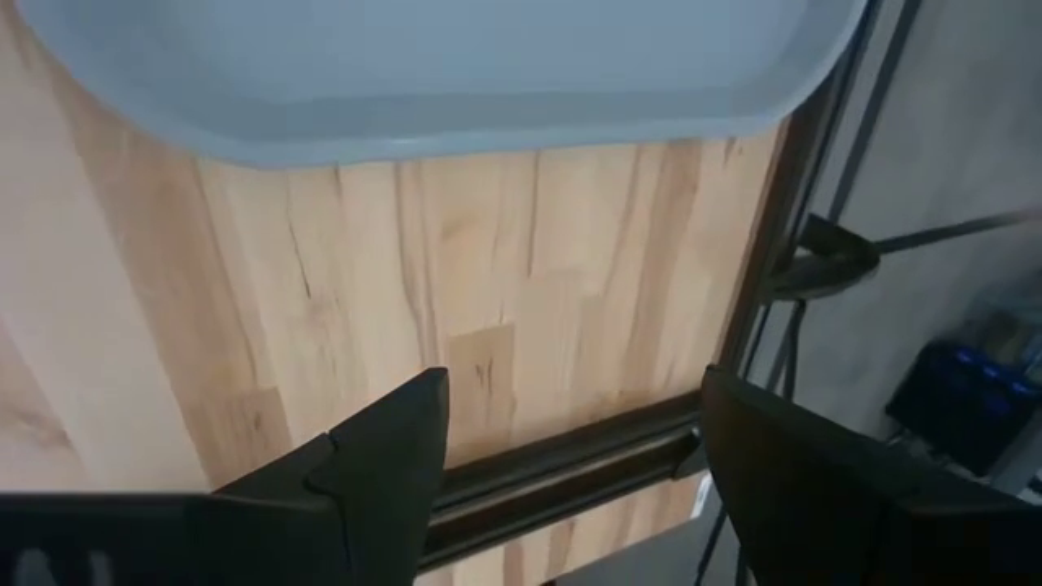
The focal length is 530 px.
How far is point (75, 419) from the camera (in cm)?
23.2
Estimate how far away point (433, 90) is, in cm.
22.5
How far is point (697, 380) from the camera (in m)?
0.424
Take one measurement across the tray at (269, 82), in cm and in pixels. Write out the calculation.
Physical size ≈ 32.6 cm
Edge pixels: (82, 83), (818, 83)
Size in the image = 818 − 82 = 736 px
